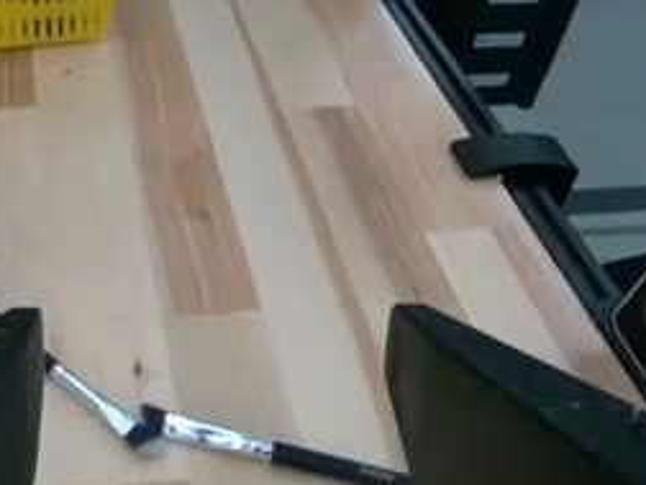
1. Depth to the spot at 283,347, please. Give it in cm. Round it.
35 centimetres
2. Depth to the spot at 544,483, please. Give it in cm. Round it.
8 centimetres
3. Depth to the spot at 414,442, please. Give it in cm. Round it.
10 centimetres
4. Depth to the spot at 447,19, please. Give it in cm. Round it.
74 centimetres
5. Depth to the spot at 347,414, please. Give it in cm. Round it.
33 centimetres
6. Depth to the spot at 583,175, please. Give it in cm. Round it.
193 centimetres
